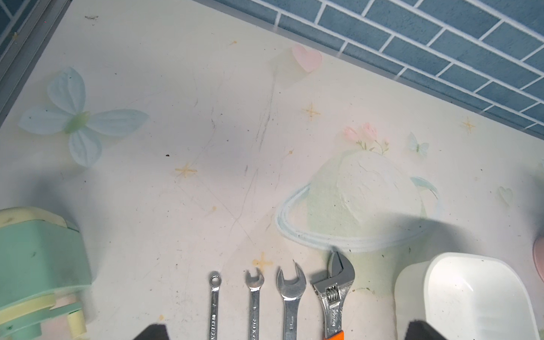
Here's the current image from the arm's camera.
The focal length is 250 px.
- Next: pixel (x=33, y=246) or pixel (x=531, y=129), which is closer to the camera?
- Pixel (x=33, y=246).
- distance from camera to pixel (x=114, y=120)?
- 30.7 cm.
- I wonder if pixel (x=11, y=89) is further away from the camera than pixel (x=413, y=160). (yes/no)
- No.
